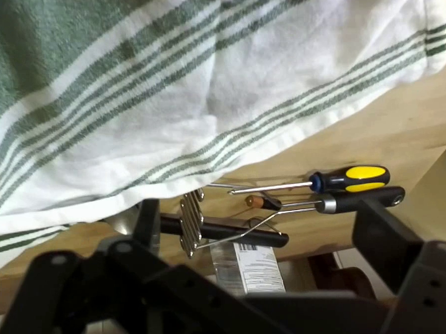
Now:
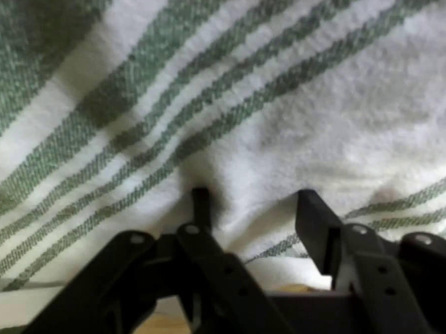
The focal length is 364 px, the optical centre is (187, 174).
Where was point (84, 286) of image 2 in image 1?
on the gripper
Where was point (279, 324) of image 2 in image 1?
on the gripper
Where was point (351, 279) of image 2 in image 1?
on the gripper
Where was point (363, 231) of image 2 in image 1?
on the gripper
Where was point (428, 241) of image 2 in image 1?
on the gripper
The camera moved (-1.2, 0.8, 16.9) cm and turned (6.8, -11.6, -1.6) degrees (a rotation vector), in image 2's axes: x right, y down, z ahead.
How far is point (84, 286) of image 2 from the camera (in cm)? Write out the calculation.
Same point in image 1: it moves with the camera, so can't triangulate
Estimated depth ≈ 9.6 cm
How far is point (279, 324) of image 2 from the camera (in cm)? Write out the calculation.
Same point in image 1: it moves with the camera, so can't triangulate
Estimated depth ≈ 7.4 cm
